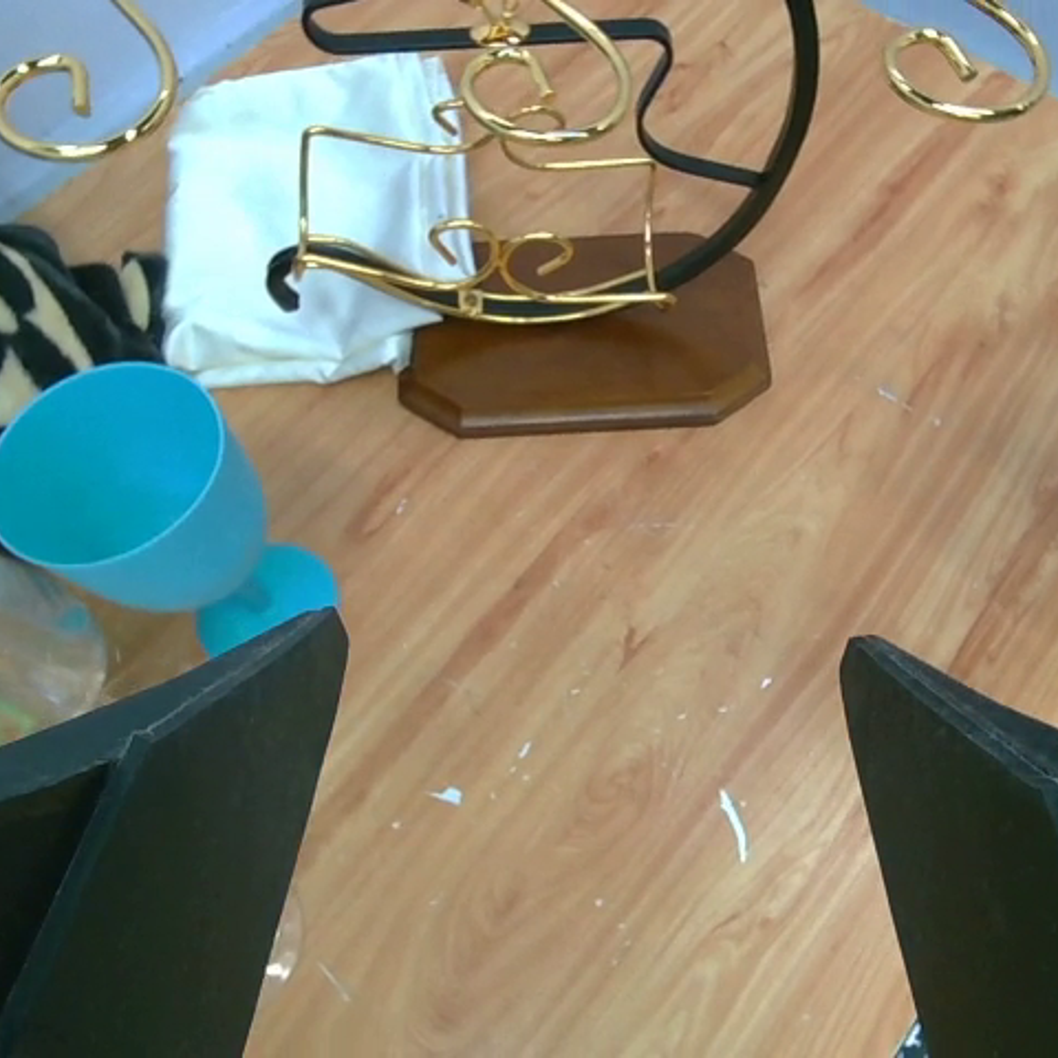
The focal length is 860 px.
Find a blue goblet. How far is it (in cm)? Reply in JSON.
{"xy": [122, 486], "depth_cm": 35.4}
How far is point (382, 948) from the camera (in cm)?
38.9
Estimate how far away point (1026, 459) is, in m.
0.487
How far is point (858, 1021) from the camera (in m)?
0.375
